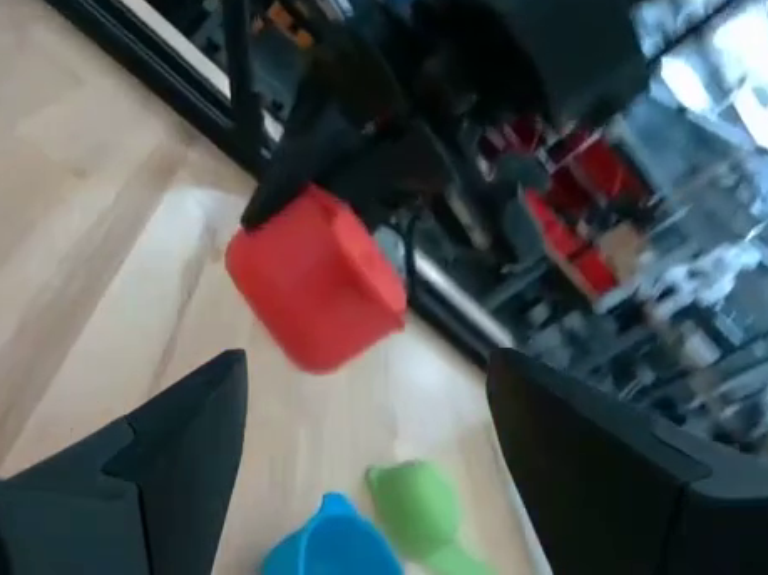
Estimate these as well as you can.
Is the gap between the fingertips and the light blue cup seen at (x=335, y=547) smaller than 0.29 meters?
Yes.
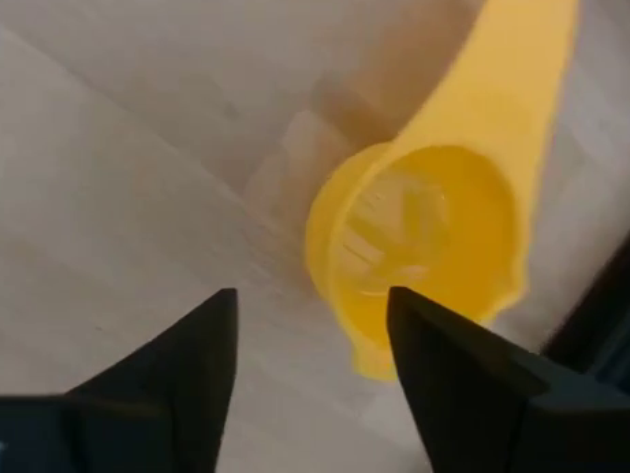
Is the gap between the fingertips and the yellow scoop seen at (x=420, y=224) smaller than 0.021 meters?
No.
